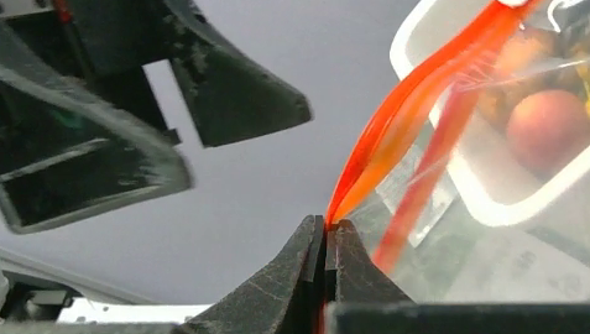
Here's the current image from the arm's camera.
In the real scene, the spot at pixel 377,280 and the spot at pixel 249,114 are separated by 0.180 meters, point to point.
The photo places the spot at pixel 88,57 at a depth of 0.255 meters.
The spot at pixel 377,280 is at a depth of 0.093 meters.
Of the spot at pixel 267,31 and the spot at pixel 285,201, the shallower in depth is the spot at pixel 267,31.
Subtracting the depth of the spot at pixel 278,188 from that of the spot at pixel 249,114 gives -0.514 meters.
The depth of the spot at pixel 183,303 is 0.854 meters.
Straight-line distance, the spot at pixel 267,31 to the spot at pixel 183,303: 0.444 meters.
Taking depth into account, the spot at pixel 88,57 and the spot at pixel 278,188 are 0.534 meters apart.
